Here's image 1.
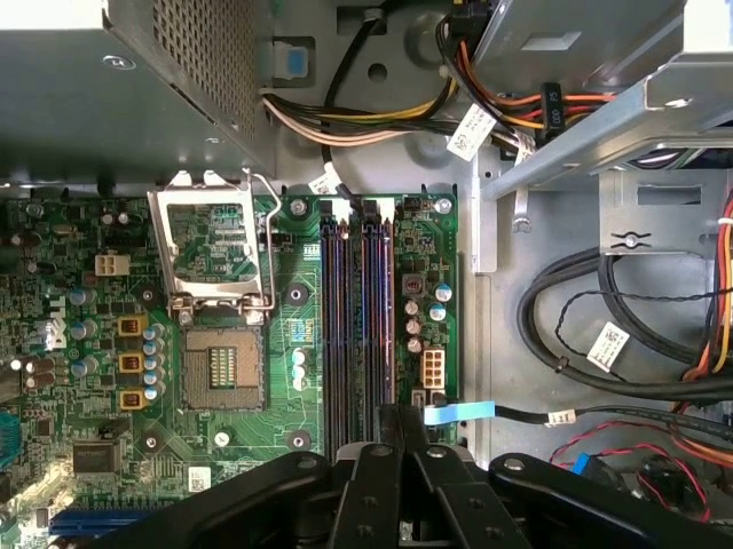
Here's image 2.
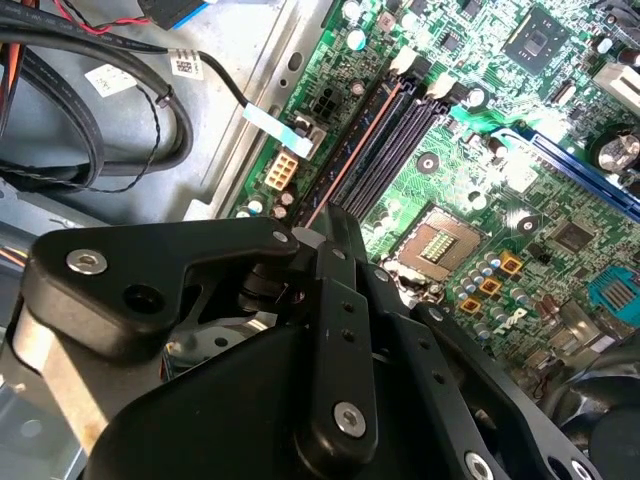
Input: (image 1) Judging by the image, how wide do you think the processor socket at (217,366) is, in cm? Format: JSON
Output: {"estimate_cm": 4.1}
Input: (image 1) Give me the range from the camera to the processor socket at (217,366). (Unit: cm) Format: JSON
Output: {"estimate_cm": 22.8}
